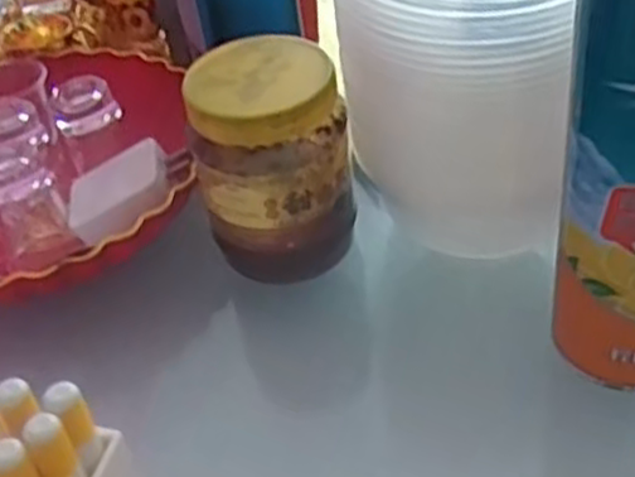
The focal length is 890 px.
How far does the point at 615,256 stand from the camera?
0.329 m

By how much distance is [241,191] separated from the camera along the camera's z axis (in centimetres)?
40.7

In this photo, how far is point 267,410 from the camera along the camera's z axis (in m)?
0.522

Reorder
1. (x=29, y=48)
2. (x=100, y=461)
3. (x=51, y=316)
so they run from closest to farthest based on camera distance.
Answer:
(x=100, y=461)
(x=51, y=316)
(x=29, y=48)

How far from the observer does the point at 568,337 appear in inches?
14.97

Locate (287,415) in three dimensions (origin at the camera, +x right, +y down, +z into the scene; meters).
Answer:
(-0.017, 0.104, 0.524)

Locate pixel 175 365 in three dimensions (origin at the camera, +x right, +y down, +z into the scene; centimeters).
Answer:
(-8.0, 7.1, 50.2)

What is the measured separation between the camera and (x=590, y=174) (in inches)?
12.45

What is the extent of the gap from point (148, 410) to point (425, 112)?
0.775 ft

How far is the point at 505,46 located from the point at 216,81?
131mm

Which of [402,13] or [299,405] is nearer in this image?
[402,13]

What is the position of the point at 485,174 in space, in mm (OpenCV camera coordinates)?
(76, -29, 396)

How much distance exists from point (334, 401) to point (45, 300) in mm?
174

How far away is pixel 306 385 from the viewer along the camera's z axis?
522mm

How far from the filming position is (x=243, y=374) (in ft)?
1.690

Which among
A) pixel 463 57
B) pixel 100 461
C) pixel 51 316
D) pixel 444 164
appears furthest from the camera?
pixel 51 316

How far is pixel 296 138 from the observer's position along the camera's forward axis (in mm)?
396

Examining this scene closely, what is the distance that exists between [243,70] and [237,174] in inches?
1.94

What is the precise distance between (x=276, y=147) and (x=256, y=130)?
0.040ft

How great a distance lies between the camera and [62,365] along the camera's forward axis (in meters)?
0.474

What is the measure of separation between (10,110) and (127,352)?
0.145 metres

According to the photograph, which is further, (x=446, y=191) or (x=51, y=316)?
(x=51, y=316)

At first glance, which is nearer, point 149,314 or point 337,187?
point 337,187
